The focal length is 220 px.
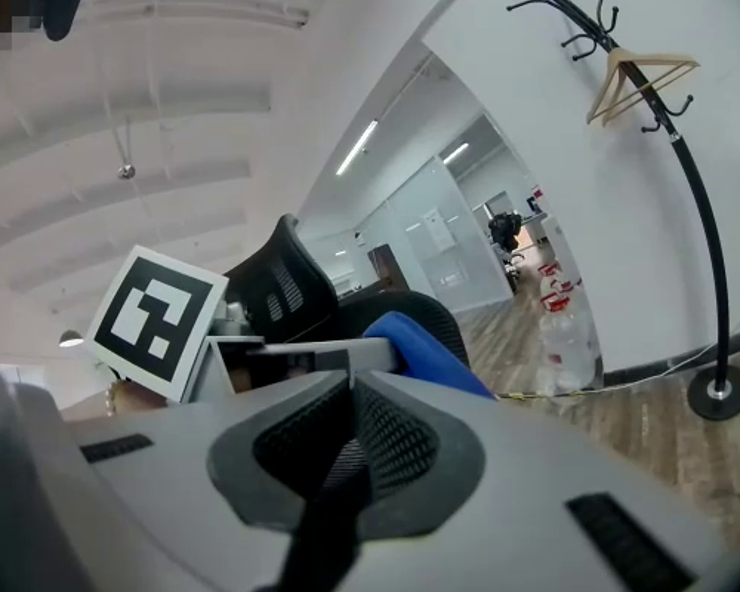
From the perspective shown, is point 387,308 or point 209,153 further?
point 209,153

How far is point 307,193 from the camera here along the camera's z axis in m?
2.15

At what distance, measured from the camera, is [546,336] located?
1.11 metres

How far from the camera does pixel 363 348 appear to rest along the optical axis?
147 millimetres

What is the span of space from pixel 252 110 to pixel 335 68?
145.7cm

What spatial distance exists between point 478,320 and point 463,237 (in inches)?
48.04

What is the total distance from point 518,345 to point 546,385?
0.66 m

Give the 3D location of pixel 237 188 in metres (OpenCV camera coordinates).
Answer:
(-2.390, -1.891, 3.335)

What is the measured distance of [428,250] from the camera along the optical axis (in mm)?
3717

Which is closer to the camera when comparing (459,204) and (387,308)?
(387,308)

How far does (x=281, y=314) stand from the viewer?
0.875 ft

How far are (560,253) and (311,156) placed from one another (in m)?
2.55

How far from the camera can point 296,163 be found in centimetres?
207.5

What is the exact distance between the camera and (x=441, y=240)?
135.66 inches

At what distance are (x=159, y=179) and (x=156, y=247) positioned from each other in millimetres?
1833

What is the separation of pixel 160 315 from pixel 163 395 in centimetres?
3.8

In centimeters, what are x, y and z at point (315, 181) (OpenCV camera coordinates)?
(-52.6, -112.2, 197.3)

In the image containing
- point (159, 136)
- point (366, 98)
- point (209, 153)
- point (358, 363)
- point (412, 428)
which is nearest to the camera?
point (412, 428)

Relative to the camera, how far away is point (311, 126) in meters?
1.67

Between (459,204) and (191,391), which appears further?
(459,204)

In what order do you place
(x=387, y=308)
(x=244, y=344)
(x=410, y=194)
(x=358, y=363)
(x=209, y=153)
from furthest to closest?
(x=410, y=194) → (x=209, y=153) → (x=387, y=308) → (x=358, y=363) → (x=244, y=344)

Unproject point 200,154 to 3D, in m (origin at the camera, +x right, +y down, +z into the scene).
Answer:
(-2.393, -1.938, 2.263)

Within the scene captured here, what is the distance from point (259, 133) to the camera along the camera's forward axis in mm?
2474
